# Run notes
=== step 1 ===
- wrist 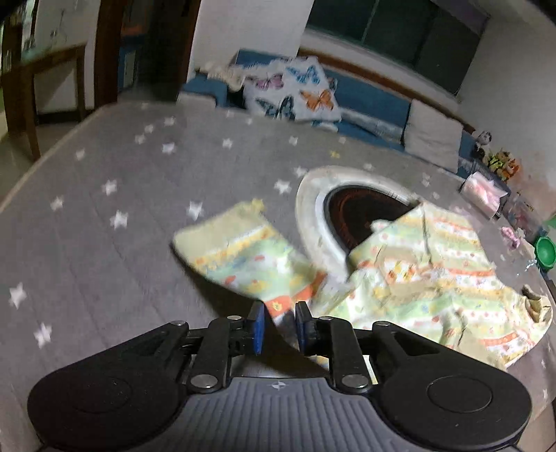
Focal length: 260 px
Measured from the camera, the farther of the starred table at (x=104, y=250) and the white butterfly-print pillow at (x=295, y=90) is the white butterfly-print pillow.
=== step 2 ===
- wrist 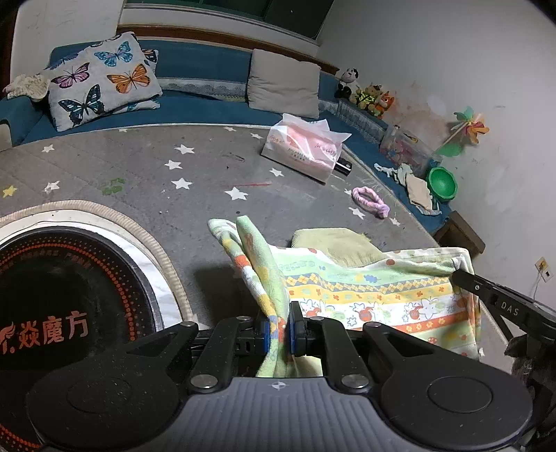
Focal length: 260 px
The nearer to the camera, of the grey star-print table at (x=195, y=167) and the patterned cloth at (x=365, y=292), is the patterned cloth.
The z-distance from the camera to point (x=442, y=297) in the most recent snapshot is 233 millimetres.
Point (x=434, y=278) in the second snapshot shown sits 244 millimetres from the camera.
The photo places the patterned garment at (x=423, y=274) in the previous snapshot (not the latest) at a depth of 296 millimetres.
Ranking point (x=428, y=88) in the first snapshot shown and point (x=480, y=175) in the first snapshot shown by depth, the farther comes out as point (x=428, y=88) in the first snapshot shown.
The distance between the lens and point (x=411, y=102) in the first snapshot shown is 1643 millimetres.
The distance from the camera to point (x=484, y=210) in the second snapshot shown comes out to 1381 millimetres.
